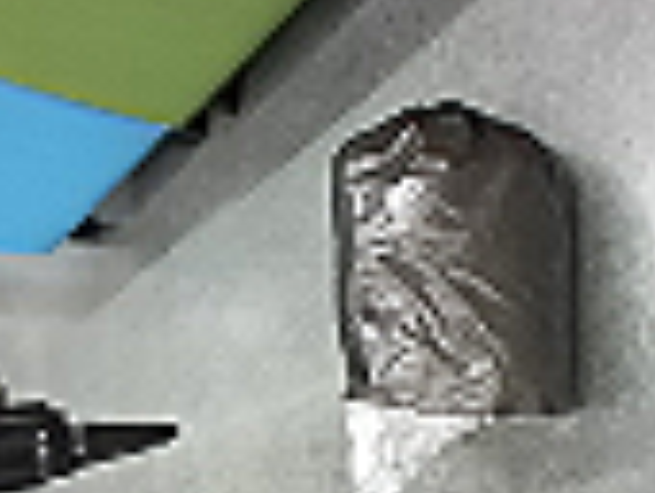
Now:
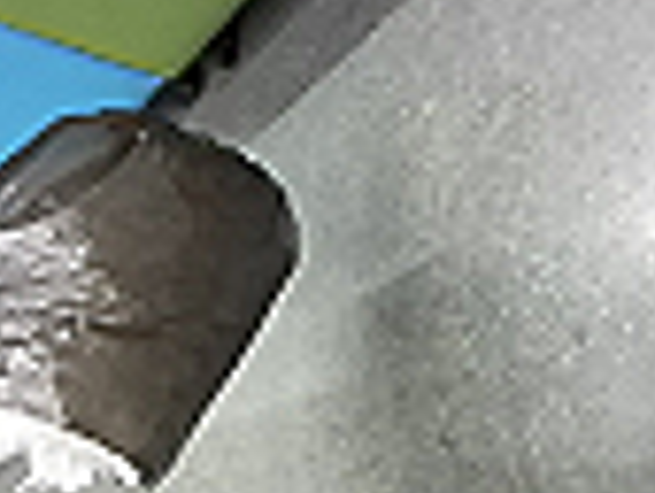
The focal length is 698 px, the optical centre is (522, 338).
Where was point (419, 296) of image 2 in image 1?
hidden
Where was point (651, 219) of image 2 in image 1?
[645, 294]
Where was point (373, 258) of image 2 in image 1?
hidden
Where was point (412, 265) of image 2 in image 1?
hidden
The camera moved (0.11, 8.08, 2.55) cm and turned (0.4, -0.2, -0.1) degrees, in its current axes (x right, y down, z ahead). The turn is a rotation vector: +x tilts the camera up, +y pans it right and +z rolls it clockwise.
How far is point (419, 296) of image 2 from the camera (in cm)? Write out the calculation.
Match in image 1: hidden, so can't triangulate
Estimated depth ≈ 89.7 cm
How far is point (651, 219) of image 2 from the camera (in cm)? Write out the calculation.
Match in image 1: (645, 294)
Lens distortion: small
With the camera's turn undone = (645, 294) rotated by (-0.4, 0.2, 0.1) degrees = (648, 299)
Parallax in y = 299 - 219 = 80 px
Pixels from centre = 299 - 338 = -39 px
Depth = (focal length * move down - pixels from centre * move ahead) / parallax = (698 * 8.08 - (-39) * 2.55) / 80 = (5639.84 - (-99.45)) / 80 = 5739.29 / 80 = 71.7 cm
